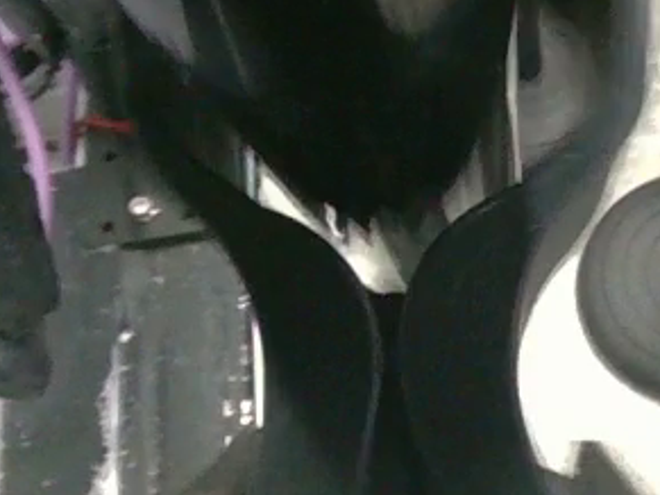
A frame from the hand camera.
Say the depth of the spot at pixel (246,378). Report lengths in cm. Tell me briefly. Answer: I'd estimate 45.9 centimetres.
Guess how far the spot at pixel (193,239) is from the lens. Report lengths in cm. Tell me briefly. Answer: Roughly 49.1 centimetres from the viewpoint.
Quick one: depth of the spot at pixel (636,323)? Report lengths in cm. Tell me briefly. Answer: 41.0 centimetres, roughly.
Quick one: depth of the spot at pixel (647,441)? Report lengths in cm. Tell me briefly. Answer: Somewhere near 40.1 centimetres.
